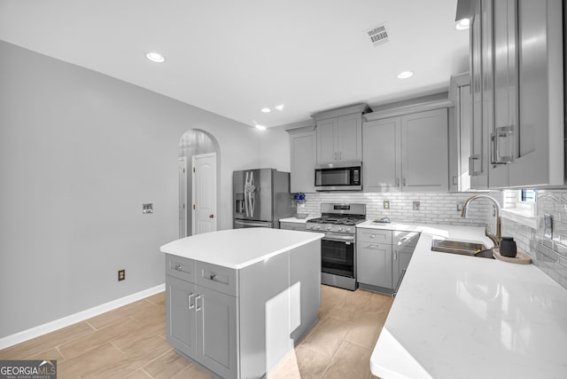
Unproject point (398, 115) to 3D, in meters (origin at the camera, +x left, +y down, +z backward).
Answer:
(-1.57, -1.01, -3.23)

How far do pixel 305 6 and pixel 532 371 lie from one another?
213cm

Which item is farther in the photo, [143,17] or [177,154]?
[177,154]

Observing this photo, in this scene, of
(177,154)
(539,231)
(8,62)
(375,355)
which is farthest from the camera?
(177,154)

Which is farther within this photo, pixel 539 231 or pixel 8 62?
pixel 8 62

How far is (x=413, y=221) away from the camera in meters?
3.45

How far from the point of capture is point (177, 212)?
3.44m

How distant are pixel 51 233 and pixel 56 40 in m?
1.81

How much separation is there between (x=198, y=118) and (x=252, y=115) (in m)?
0.90

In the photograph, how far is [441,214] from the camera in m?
3.26

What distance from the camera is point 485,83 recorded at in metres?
0.88

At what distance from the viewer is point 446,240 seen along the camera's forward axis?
7.43ft

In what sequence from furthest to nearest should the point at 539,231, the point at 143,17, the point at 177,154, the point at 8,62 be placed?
the point at 177,154 → the point at 8,62 → the point at 143,17 → the point at 539,231

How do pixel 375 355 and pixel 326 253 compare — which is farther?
pixel 326 253

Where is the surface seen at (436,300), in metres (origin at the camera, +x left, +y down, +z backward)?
(-0.60, 0.43, -0.92)

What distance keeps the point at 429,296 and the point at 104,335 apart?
2.83 meters

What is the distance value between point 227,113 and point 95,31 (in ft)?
6.92

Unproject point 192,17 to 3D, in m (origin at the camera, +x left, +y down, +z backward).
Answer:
(0.69, -1.32, -1.80)

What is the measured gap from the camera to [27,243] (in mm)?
2229

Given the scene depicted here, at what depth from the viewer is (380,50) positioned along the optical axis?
2.23 meters

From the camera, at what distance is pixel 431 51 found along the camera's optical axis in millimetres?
2266

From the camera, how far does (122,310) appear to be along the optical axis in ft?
9.04

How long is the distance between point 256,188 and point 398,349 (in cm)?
353
